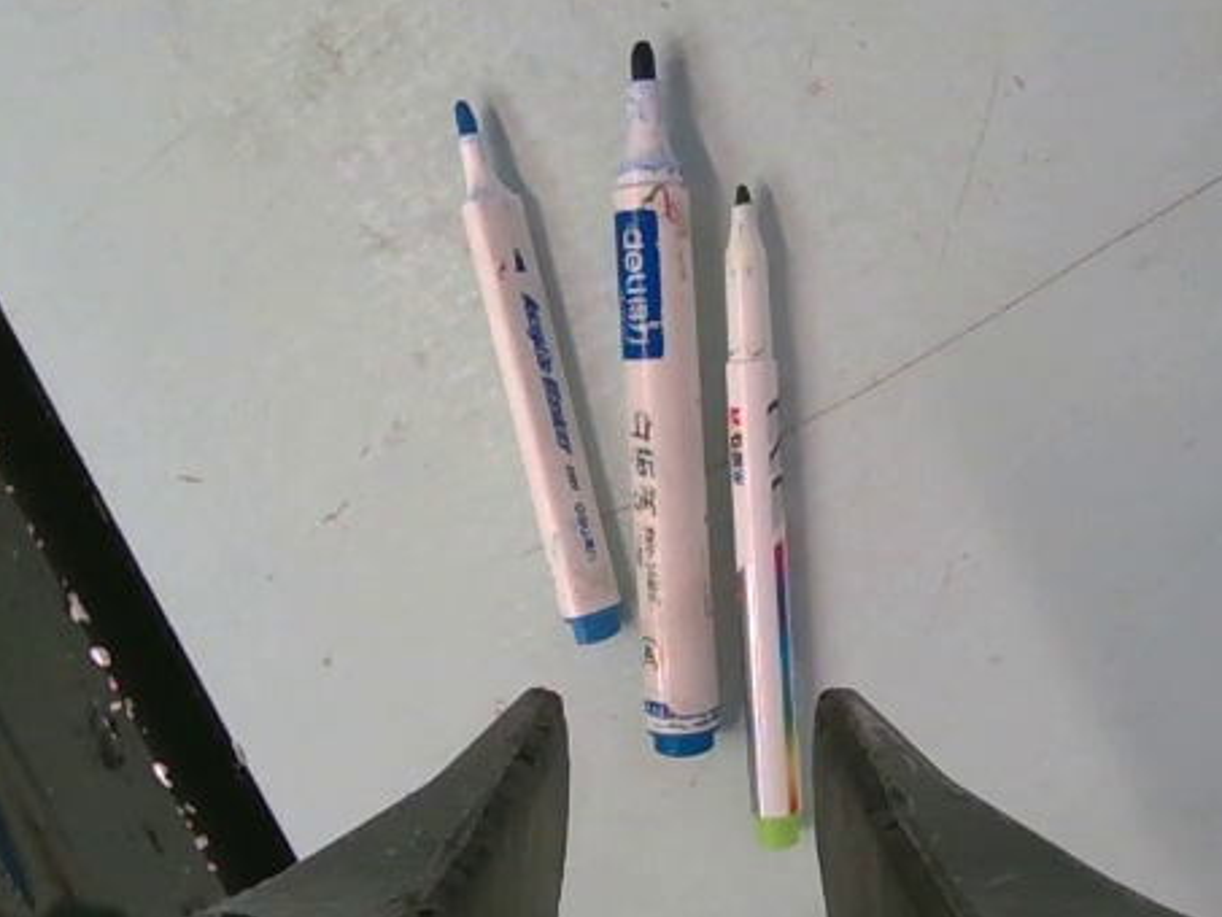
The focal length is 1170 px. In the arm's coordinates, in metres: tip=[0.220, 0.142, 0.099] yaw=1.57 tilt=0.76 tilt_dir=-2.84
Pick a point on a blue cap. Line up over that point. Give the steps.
Blue cap: at (592, 627)
Where the gripper would land: (818, 588)
Gap right in the picture ≈ -0.046 m
Gap up in the picture ≈ -0.008 m
Picture right, in the arm's axes = (cos(yaw), sin(yaw)) = (cos(1.57), sin(1.57)) = (0.001, 1.000)
Picture up, in the arm's axes = (-sin(yaw), cos(yaw)) = (-1.000, 0.001)
Move = gap right · picture right + gap up · picture up = -0.046 · (0.001, 1.000) + (-0.008) · (-1.000, 0.001) = (0.008, -0.046) m
New position = tip + move = (0.220, 0.142) + (0.008, -0.046) = (0.228, 0.096) m
Distance to move = √(0.008² + (-0.046)²) = 0.047 m
Lined up already (within 0.02 m)? 0.047 ≥ 0.02, so no
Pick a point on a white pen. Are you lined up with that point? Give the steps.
White pen: at (495, 222)
Where the gripper would land: (818, 588)
Gap right in the picture ≈ -0.063 m
Gap up in the picture ≈ 0.074 m
Picture right, in the arm's axes = (cos(yaw), sin(yaw)) = (cos(1.57), sin(1.57)) = (0.001, 1.000)
Picture up, in the arm's axes = (-sin(yaw), cos(yaw)) = (-1.000, 0.001)
Move = gap right · picture right + gap up · picture up = -0.063 · (0.001, 1.000) + 0.074 · (-1.000, 0.001) = (-0.074, -0.063) m
New position = tip + move = (0.220, 0.142) + (-0.074, -0.063) = (0.146, 0.079) m
Distance to move = √((-0.074)² + (-0.063)²) = 0.097 m
Lined up (within 0.02 m)? 0.097 ≥ 0.02, so no
